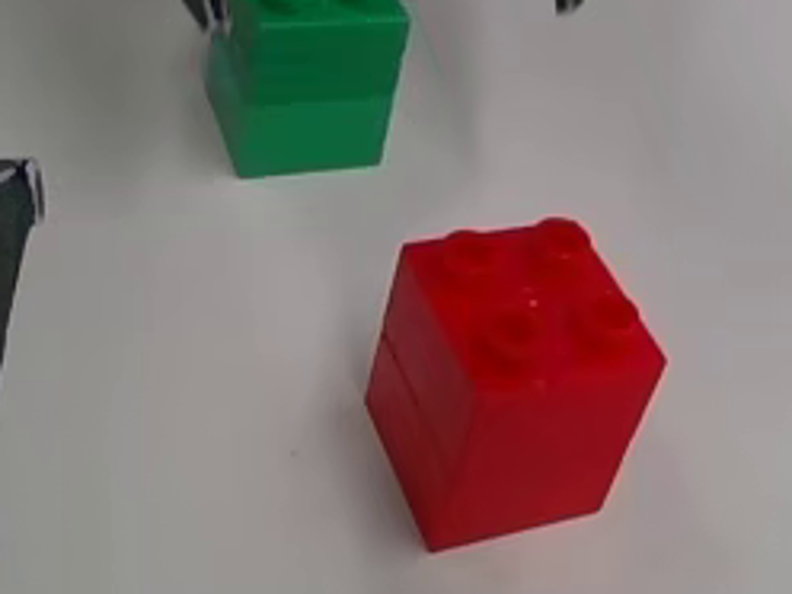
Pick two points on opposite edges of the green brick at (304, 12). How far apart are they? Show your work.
Real size ≈ 3.2 cm
Edge pixels: (233, 17), (405, 6)
Size in the image = √((405 - 233)² + (17 - 6)²) = 172 px
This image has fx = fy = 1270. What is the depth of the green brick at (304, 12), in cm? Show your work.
Depth = focal length · real size / size in the image = 1270 · 3.2 / 172 = 23.6 cm
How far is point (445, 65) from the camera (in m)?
0.288
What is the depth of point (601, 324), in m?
0.180
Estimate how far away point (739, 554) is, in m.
0.202
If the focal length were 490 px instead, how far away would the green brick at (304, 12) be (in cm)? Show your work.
Depth = focal length · real size / size in the image = 490 · 3.2 / 172 = 9.1 cm
